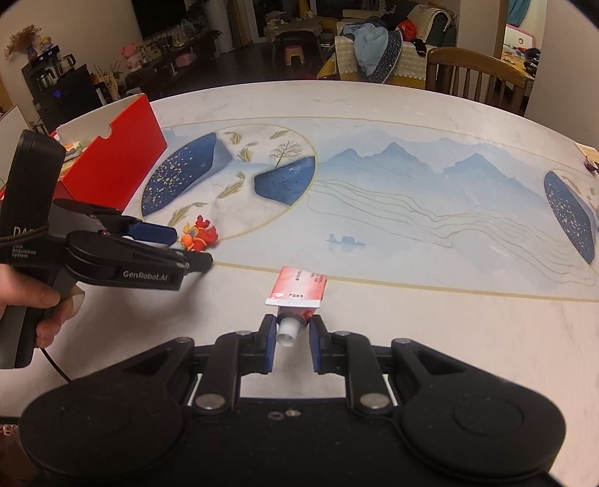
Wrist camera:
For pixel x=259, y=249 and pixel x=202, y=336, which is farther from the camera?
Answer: Pixel x=259, y=249.
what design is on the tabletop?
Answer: It has a blue landscape design with misty mountains, wavy gold lines and a small boat.
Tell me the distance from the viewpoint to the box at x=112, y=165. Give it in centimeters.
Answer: 30.3cm.
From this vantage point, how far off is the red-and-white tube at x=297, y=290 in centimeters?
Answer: 14.4cm.
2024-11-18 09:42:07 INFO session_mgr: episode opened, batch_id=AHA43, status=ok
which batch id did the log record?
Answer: The log recorded batch id AHA43.
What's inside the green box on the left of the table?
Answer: The box is red, not green; contents mostly hidden.
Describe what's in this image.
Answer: A gripper holds a small tube over a decorated table while a hand on the left holds another black gripper near a small orange-red object, with a box on the table and a living area behind.
